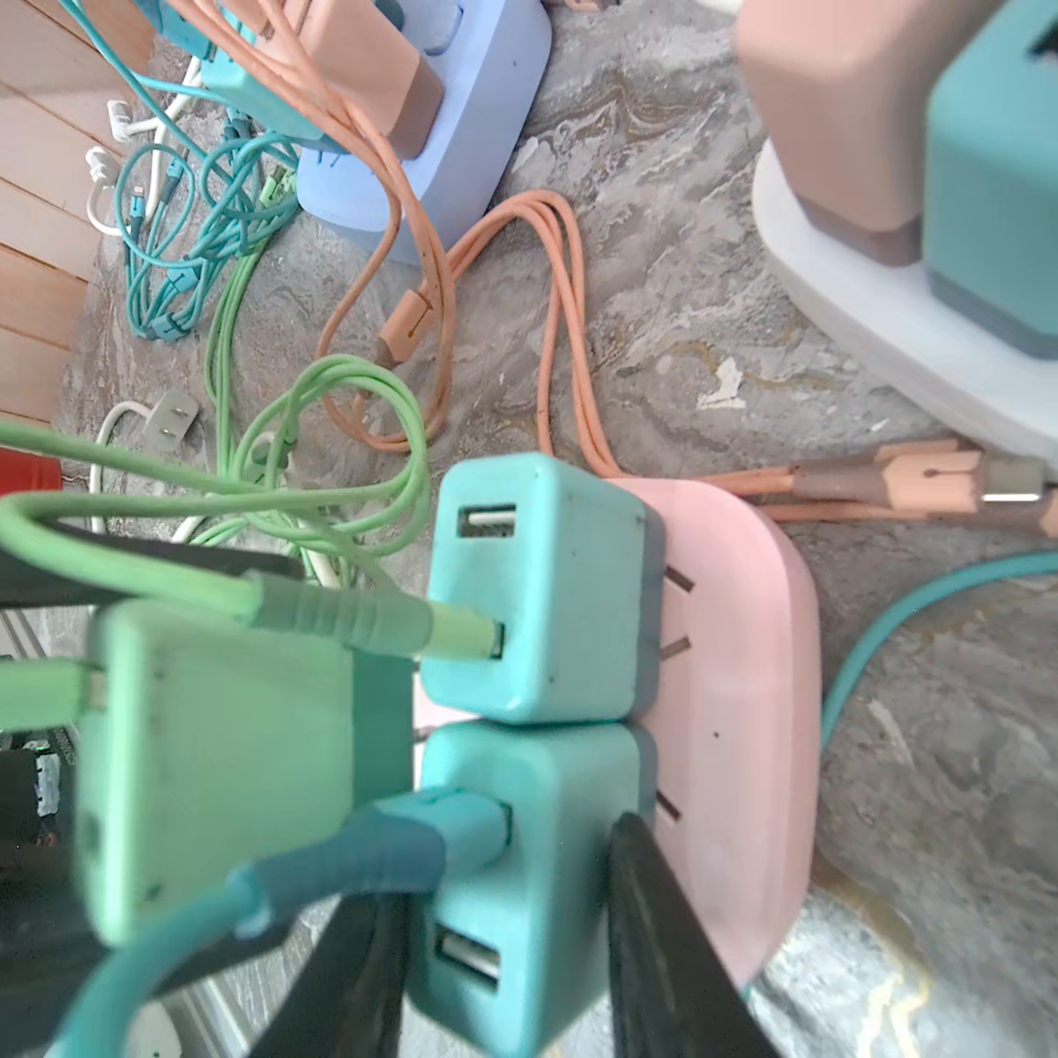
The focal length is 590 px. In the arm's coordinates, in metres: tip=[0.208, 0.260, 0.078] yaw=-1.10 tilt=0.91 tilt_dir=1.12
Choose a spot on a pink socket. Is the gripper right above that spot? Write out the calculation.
Pink socket: pixel (742, 687)
Where the gripper would land: (487, 855)
Error right in the picture: about 0.031 m
Error up in the picture: about 0.023 m
Picture right, in the arm's axes = (cos(yaw), sin(yaw)) = (cos(-1.10), sin(-1.10)) = (0.454, -0.891)
Picture up, in the arm's axes = (-sin(yaw), cos(yaw)) = (0.891, 0.454)
Move = error right * picture right + error up * picture up = 0.031 * (0.454, -0.891) + 0.023 * (0.891, 0.454) = (0.035, -0.017) m
Target = tip + move = (0.208, 0.260) + (0.035, -0.017) = (0.243, 0.243) m
Distance to move = sqrt(0.035^2 + (-0.017)^2) = 0.039 m
Lined up (within 0.02 m)? 0.039 >= 0.02, so no
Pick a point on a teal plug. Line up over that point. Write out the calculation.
Teal plug: pixel (548, 787)
Where the gripper would land: (487, 855)
Error right in the picture: about 0.015 m
Error up in the picture: about 0.012 m
Picture right, in the arm's axes = (cos(yaw), sin(yaw)) = (cos(-1.10), sin(-1.10)) = (0.454, -0.891)
Picture up, in the arm's axes = (-sin(yaw), cos(yaw)) = (0.891, 0.454)
Move = error right * picture right + error up * picture up = 0.015 * (0.454, -0.891) + 0.012 * (0.891, 0.454) = (0.018, -0.008) m
Target = tip + move = (0.208, 0.260) + (0.018, -0.008) = (0.226, 0.252) m
Distance to move = sqrt(0.018^2 + (-0.008)^2) = 0.01970 m
Lined up already (within 0.02 m)? 0.01970 < 0.02, so yes
